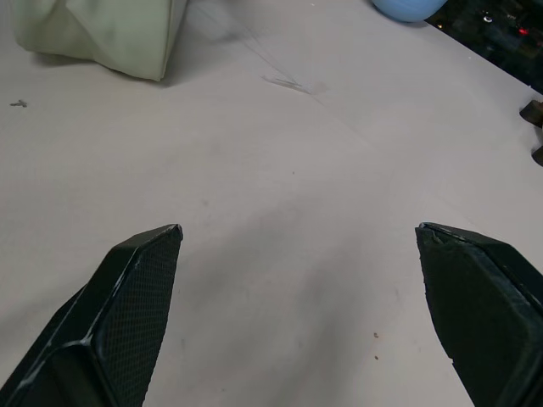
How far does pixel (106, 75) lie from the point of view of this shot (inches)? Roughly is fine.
10 in

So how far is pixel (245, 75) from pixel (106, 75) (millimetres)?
116 mm

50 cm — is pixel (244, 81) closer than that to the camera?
yes

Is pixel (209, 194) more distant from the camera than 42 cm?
no

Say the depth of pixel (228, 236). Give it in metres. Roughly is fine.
0.19 m

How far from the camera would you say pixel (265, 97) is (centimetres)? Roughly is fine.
29 cm

